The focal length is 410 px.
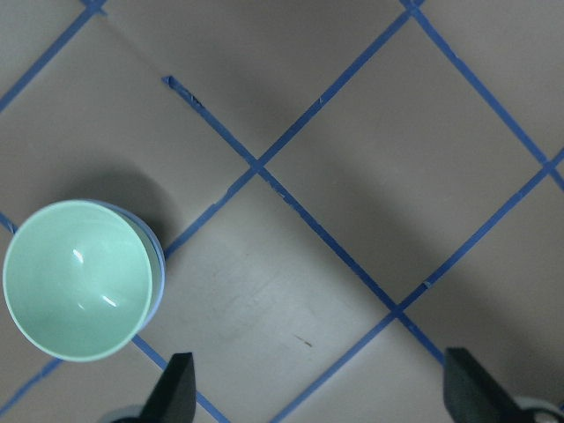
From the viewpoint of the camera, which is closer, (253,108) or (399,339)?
(253,108)

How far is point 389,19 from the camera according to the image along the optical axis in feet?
1.441

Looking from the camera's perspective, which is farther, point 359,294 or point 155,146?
point 359,294

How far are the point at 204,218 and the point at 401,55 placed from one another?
0.281m

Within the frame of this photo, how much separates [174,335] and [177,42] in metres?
0.325

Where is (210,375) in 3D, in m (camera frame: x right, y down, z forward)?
(-0.090, 0.197, 0.485)

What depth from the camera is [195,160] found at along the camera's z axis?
0.446 metres

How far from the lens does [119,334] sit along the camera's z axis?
1.308 feet

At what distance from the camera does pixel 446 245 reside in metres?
0.483

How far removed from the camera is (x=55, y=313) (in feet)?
1.311

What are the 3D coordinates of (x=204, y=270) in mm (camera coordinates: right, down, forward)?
(-93, 69, 465)

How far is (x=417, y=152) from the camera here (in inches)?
18.21

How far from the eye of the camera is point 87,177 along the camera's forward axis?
0.438m

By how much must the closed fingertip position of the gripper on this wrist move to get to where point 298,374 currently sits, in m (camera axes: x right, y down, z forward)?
(0.003, 0.140, 0.333)

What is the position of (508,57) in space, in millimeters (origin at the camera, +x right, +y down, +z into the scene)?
(247, -170, 452)

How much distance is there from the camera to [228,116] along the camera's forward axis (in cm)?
44.2

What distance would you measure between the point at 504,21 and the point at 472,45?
0.043m

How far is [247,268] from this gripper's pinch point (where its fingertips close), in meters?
0.313

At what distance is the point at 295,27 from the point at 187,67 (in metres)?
0.123

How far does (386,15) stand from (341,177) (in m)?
0.180

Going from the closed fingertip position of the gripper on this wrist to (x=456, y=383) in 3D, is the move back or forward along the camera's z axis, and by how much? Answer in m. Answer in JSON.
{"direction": "back", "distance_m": 0.026}

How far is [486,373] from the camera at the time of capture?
0.125 metres

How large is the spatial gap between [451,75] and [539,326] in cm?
31.7

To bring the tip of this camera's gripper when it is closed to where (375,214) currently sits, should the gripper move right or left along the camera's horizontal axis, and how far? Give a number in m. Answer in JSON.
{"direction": "right", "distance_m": 0.092}
